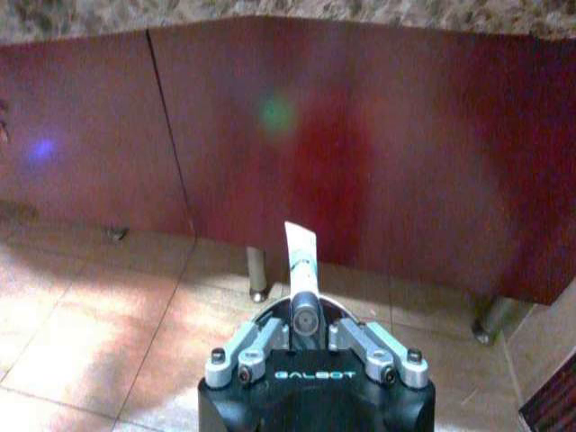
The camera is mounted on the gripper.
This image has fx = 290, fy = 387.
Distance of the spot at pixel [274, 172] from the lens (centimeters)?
53.6
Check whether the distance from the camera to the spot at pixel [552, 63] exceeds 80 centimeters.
no
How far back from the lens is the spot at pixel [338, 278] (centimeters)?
84.6
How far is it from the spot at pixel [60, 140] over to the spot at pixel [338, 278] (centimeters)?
70.6
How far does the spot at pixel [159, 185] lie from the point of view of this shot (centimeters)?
60.8
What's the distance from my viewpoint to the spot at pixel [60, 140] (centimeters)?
60.1
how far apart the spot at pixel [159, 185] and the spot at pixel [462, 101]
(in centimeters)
55.6
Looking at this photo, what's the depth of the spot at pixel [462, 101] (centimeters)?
41.1
